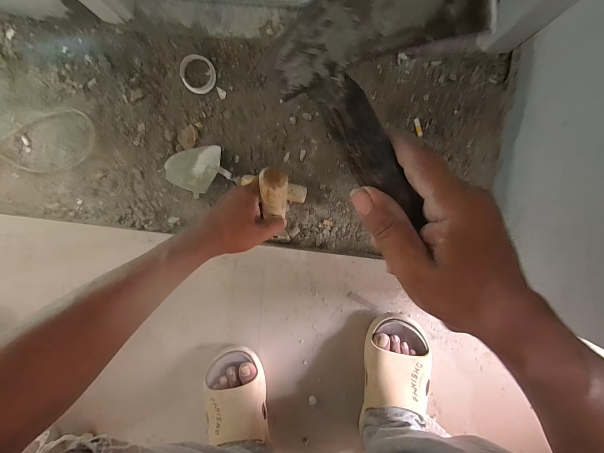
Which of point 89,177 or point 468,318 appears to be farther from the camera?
point 89,177

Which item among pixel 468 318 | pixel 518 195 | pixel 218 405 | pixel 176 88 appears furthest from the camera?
pixel 176 88

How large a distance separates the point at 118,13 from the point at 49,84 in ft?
0.641

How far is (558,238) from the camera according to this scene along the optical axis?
330 mm

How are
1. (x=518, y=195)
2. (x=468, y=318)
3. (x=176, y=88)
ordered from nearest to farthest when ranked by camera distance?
(x=468, y=318), (x=518, y=195), (x=176, y=88)

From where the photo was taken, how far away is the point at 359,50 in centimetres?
12.8

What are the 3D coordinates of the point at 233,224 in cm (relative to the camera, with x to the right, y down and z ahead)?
(-7.8, -0.3, 30.2)

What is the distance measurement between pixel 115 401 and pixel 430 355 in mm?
606

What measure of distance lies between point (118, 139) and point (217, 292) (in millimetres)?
350

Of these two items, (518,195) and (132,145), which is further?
(132,145)

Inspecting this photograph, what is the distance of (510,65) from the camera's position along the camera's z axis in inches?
16.88

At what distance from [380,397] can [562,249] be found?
1.059ft

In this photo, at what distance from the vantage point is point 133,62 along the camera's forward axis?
491 millimetres

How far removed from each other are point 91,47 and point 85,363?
1.825 feet

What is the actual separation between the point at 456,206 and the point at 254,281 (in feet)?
1.270

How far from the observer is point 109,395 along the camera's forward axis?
0.527 metres

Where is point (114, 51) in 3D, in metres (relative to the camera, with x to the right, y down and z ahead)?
(-0.347, -0.323, 0.488)

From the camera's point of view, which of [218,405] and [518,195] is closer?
[518,195]

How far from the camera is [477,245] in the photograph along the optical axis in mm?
140

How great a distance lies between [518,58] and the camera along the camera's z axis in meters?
0.413

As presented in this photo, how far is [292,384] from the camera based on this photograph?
0.494 meters

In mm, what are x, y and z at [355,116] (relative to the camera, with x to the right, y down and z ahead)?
(31, -63, 150)

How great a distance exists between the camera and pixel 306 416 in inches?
19.86
